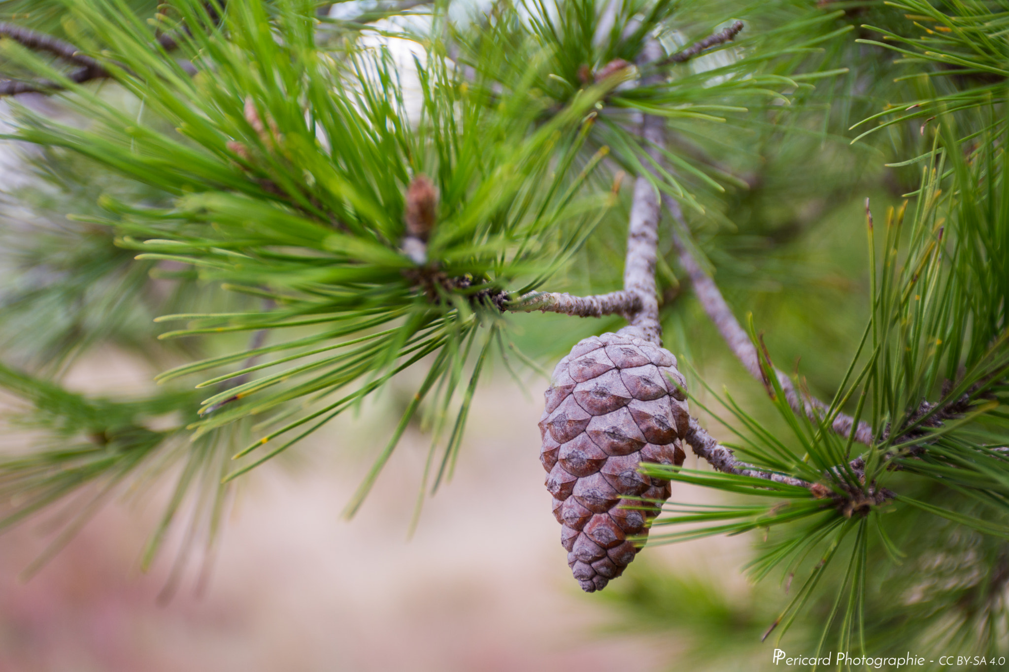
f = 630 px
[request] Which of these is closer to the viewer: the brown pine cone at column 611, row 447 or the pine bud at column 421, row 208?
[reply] The pine bud.
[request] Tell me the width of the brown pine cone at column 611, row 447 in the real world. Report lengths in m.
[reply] ~0.047 m.
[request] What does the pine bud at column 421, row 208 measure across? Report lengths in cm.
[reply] ~0.8 cm.
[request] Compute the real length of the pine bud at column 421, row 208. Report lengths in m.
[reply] ~0.017 m.
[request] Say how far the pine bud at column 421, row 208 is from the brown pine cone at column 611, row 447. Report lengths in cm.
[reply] ~9.9 cm.
